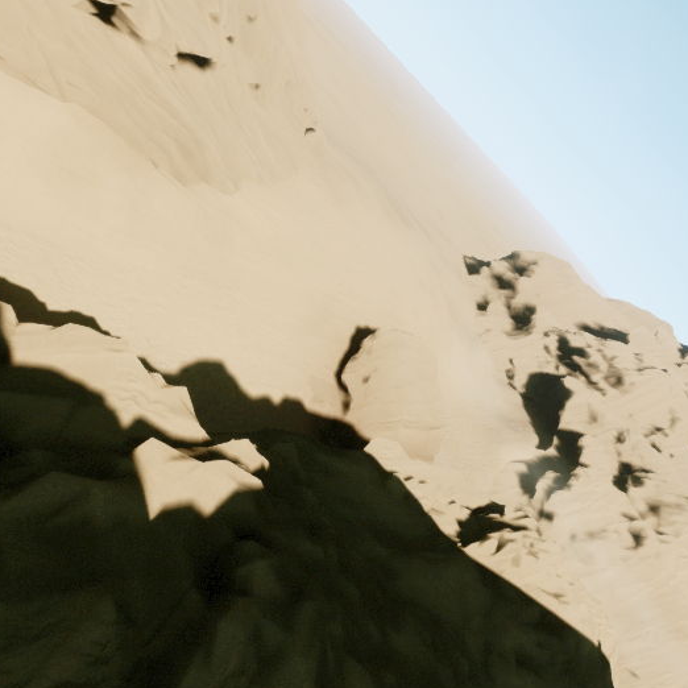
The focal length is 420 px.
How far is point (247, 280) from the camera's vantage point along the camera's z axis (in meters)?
27.3

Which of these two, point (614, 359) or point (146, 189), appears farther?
point (614, 359)

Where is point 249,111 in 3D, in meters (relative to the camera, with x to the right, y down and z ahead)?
(-6.77, -16.93, 30.27)

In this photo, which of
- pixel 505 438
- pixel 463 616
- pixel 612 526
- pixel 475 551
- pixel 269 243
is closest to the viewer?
pixel 463 616

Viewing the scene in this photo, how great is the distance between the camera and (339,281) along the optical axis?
3384 cm

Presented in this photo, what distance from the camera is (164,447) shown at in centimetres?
651

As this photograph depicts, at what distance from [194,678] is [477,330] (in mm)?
63342

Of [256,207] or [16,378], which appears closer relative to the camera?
[16,378]

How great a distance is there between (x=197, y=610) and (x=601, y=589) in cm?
3686

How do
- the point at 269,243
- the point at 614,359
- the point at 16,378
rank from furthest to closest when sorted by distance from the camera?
the point at 614,359, the point at 269,243, the point at 16,378

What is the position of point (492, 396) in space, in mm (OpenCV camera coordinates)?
(18336, 6306, 51248)

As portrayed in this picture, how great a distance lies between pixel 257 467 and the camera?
8883 millimetres

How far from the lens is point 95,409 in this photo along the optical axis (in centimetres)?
729

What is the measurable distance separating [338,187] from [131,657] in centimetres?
4017

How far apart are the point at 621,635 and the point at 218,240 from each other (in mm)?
39248

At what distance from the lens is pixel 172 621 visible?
5.54m

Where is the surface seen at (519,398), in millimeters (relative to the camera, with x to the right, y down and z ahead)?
(23607, 7206, 55476)

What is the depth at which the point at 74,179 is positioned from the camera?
2091cm

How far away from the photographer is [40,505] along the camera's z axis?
482 cm

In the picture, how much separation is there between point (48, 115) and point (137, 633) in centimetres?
2292

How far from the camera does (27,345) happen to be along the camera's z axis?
7840 millimetres

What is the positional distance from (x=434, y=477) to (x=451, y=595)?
5836 mm

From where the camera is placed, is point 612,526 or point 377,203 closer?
point 612,526
